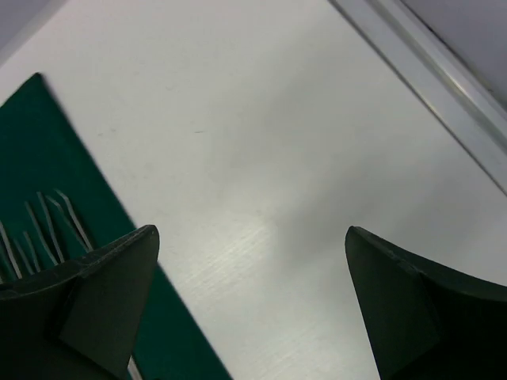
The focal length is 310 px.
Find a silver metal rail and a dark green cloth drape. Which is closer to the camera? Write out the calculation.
Silver metal rail: at (428, 79), depth ≈ 27.8 cm
Dark green cloth drape: at (47, 151), depth ≈ 36.6 cm
Compare the depths: 27.8 < 36.6
Closer to the camera: silver metal rail
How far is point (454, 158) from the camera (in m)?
0.267
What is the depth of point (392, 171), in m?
0.277
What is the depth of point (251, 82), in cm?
31.4
